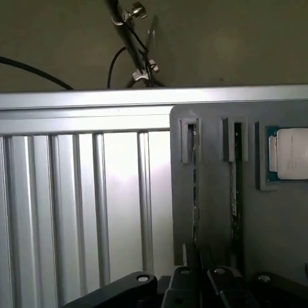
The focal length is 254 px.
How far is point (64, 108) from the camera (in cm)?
22.1
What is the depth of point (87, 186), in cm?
22.6
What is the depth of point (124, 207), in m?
0.227
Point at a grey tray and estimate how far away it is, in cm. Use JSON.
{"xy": [293, 231], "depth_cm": 21.8}
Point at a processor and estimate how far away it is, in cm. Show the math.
Pixel: (299, 154)
Opposite edges: (297, 127), (298, 179)
Size in the image = √((298 - 297)² + (179 - 127)²) = 52 px
True size ≈ 4.2 cm
Distance from the camera = focal length · true size / size in the image = 254 · 4.2 / 52 = 20.5 cm
